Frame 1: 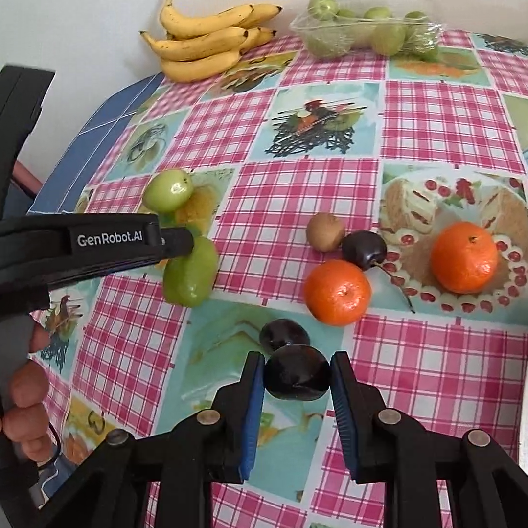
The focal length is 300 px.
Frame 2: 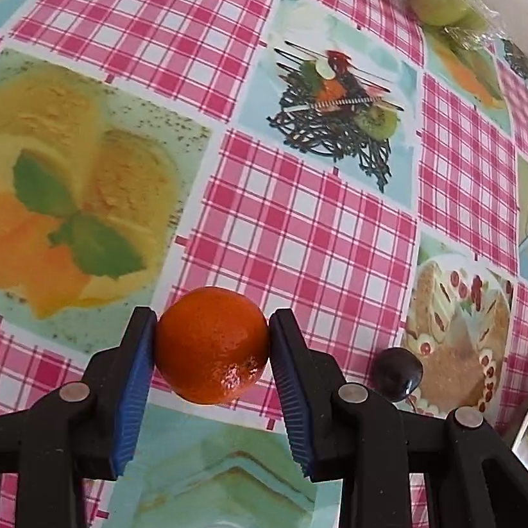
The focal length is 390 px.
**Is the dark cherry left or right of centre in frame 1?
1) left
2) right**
2)

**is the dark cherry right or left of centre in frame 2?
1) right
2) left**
1)

